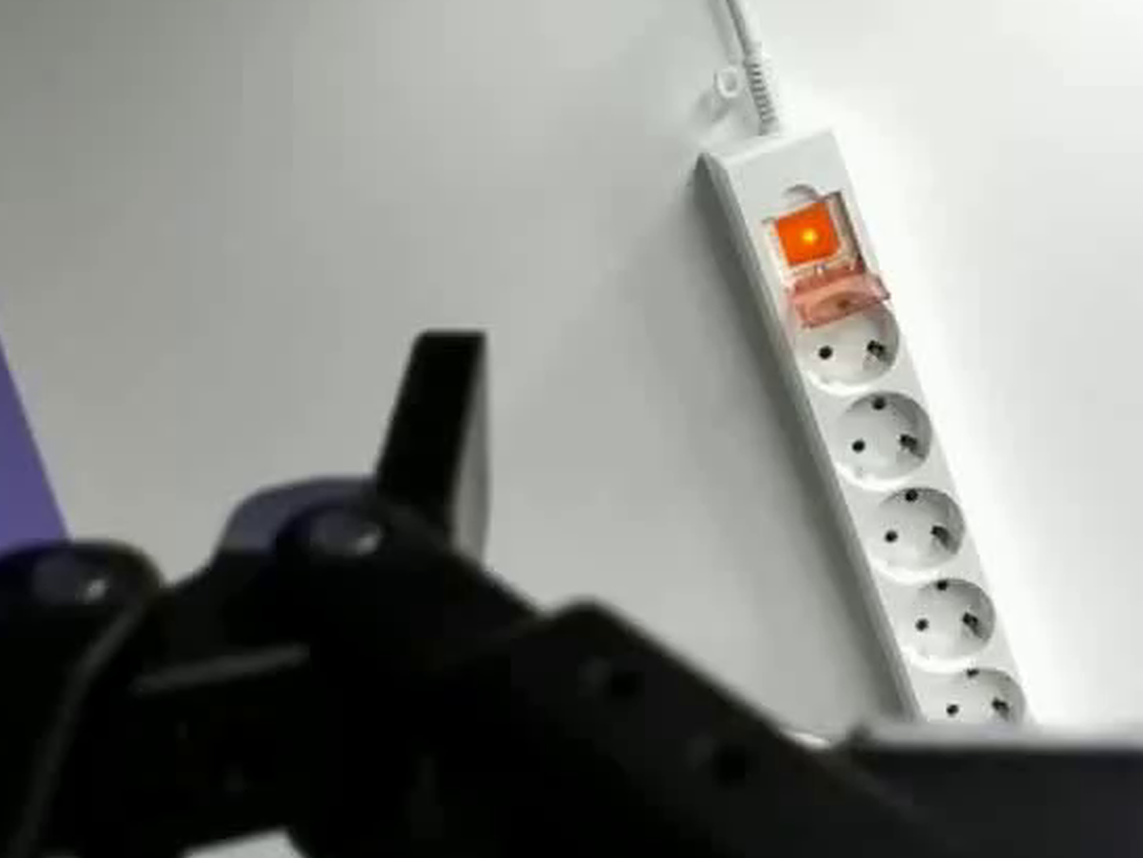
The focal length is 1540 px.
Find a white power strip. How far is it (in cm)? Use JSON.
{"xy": [783, 185], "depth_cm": 57.2}
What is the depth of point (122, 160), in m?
0.57
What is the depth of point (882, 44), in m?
0.60
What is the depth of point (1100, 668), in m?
0.67
